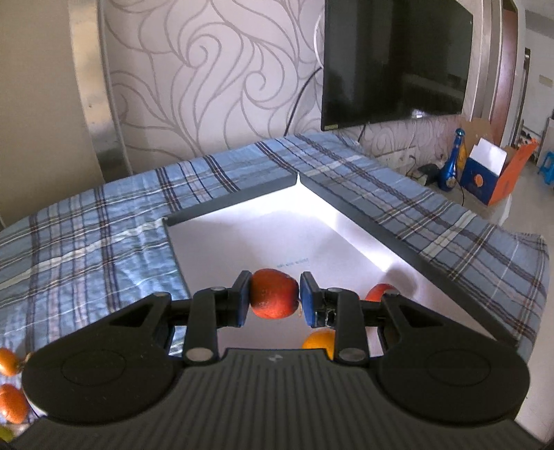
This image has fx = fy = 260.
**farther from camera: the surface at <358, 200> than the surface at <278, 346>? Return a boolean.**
True

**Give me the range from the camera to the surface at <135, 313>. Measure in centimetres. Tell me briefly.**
Estimated at 7.8 centimeters.

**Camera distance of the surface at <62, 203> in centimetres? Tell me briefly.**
Around 30.1 centimeters.

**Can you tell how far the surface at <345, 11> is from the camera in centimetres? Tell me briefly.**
44.0 centimeters from the camera.

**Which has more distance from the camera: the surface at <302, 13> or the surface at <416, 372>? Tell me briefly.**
The surface at <302, 13> is the more distant one.

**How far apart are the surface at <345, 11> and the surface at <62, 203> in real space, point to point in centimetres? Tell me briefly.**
It's about 68.2 centimeters.

